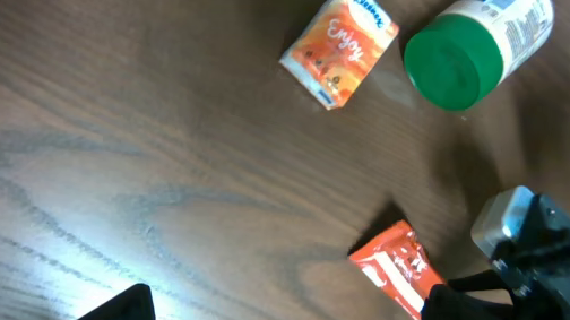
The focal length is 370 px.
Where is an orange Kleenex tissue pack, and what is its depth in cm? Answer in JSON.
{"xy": [333, 55], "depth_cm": 24.0}
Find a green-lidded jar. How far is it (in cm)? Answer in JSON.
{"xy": [485, 34], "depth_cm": 23.6}
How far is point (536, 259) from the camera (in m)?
0.195
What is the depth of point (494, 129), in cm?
32.3
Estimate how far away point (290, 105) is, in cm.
26.5
